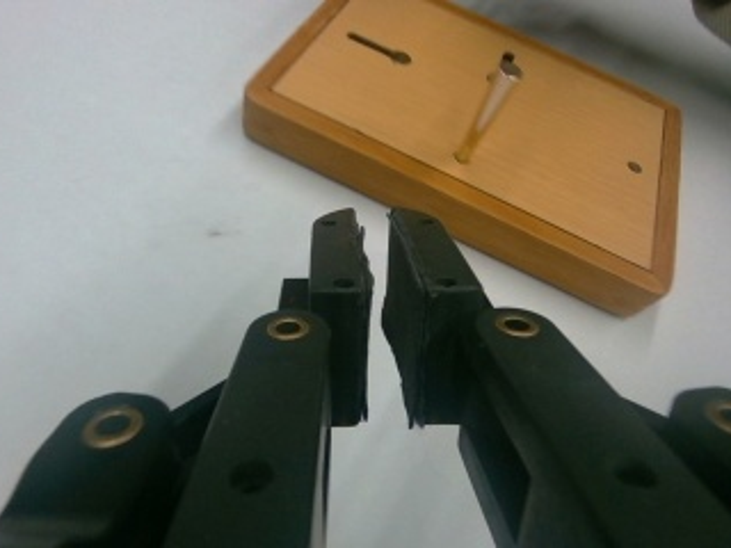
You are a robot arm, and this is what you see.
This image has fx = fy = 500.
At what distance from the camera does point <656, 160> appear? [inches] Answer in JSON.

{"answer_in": 8.9}

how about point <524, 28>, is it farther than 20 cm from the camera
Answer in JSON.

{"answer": true}

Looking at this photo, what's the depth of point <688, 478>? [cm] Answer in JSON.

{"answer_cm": 5.1}

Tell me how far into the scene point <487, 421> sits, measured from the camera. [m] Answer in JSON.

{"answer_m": 0.074}

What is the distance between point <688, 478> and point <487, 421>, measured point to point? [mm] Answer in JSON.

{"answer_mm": 27}

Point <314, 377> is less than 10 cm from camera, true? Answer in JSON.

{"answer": true}

